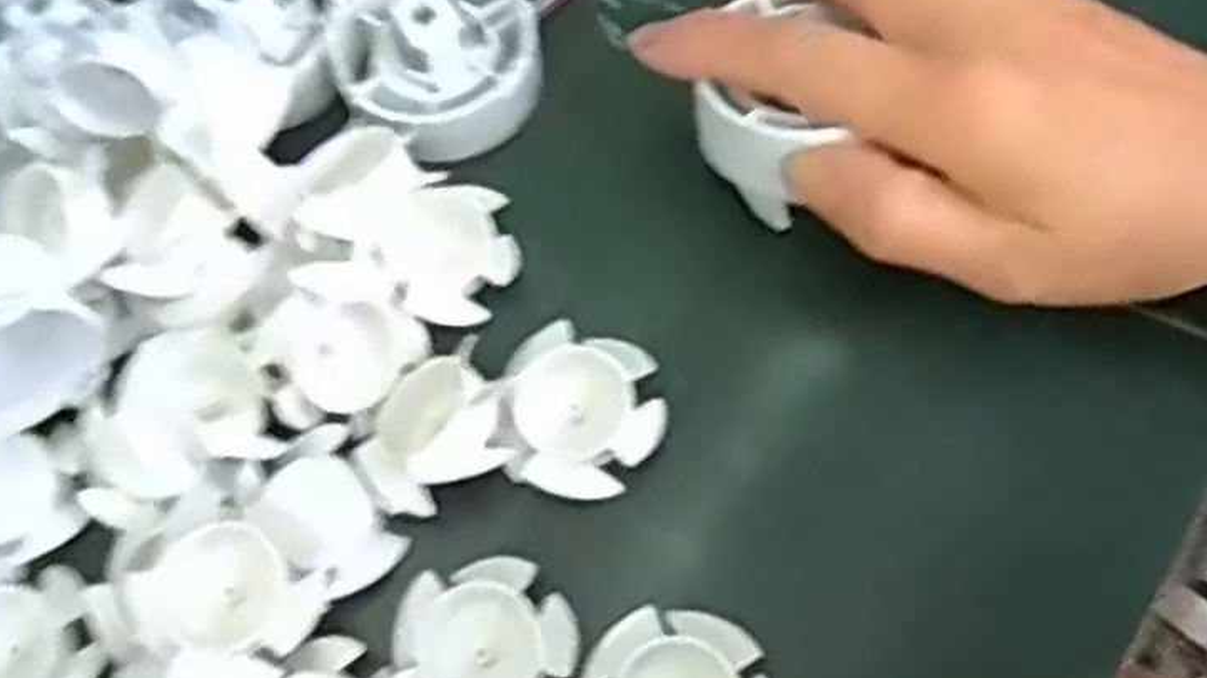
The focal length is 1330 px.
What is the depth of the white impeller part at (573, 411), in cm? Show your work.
Edge pixels: (569, 324), (569, 501)
Physical size ≈ 4.3 cm
Size in pixels = 501 - 324 = 177 px
Depth = focal length × physical size / size in pixels = 1330 × 4.3 / 177 = 32.3 cm
